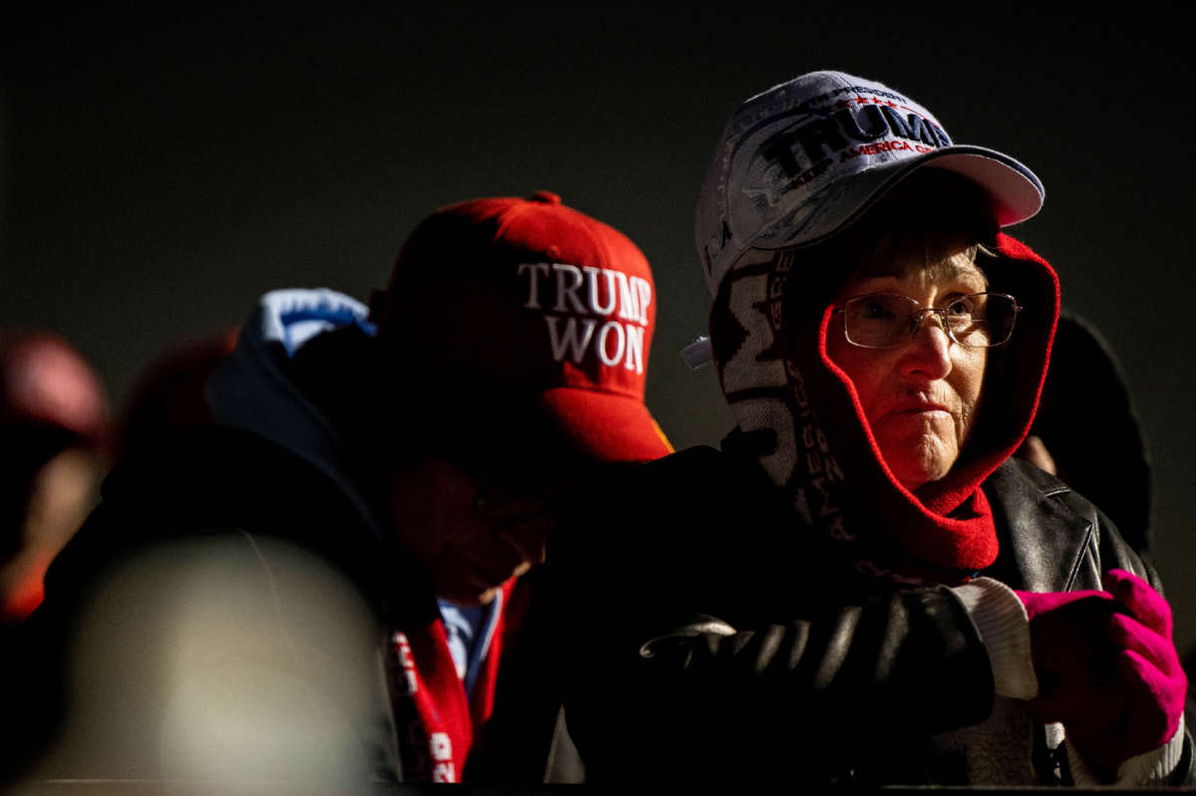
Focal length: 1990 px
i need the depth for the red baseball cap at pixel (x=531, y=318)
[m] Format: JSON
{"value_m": 1.83}
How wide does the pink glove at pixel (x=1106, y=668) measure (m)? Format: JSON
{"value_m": 0.10}
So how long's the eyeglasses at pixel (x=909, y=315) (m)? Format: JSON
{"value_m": 0.12}
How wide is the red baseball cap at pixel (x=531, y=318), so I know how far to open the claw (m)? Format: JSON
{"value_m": 0.21}
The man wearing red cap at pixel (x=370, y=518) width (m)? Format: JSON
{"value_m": 0.48}
